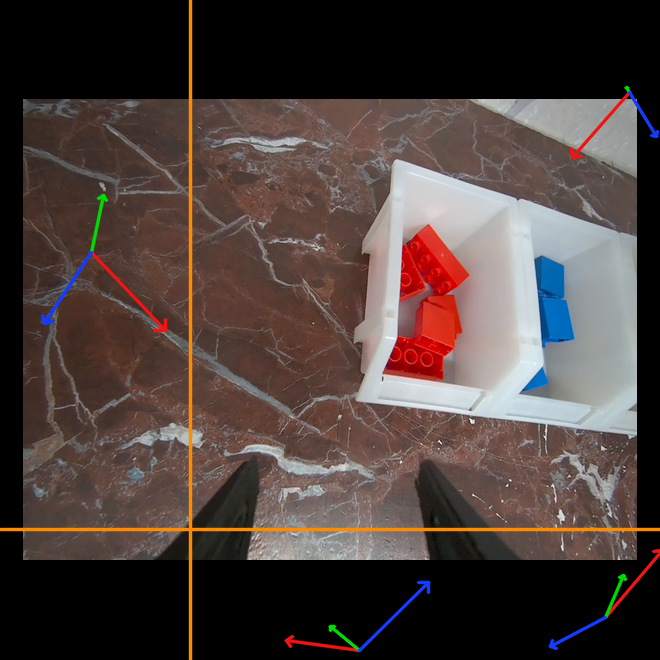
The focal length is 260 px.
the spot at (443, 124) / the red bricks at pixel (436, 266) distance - 226 millimetres
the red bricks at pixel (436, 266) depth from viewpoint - 249 millimetres
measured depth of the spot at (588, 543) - 252 millimetres
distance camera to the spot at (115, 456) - 192 millimetres
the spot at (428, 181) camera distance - 211 millimetres
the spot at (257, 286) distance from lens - 241 millimetres
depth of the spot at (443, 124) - 341 millimetres
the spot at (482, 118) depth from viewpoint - 361 millimetres
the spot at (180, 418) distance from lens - 205 millimetres
